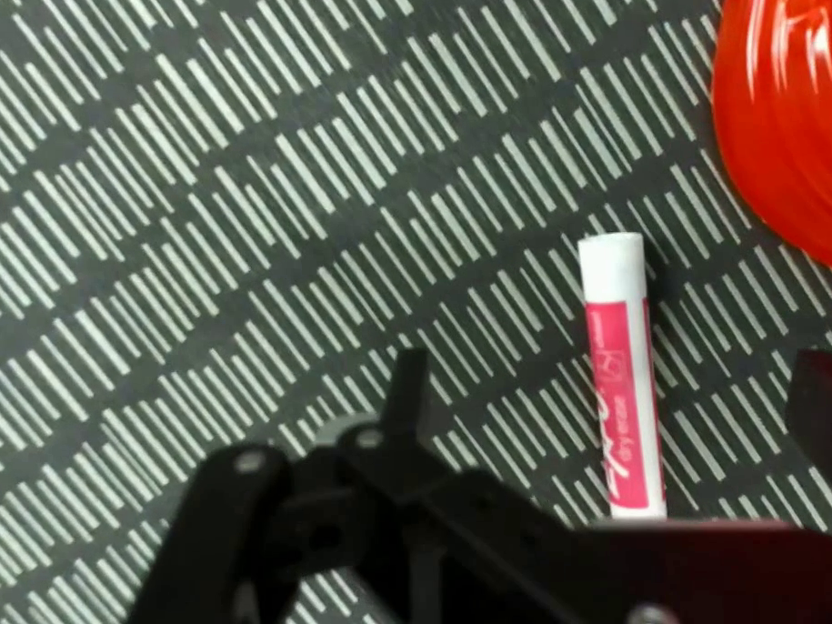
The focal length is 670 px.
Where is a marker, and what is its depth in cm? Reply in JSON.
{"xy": [623, 379], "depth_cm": 19.1}
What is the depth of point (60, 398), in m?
0.210
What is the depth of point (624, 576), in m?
0.077
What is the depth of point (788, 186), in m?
0.186
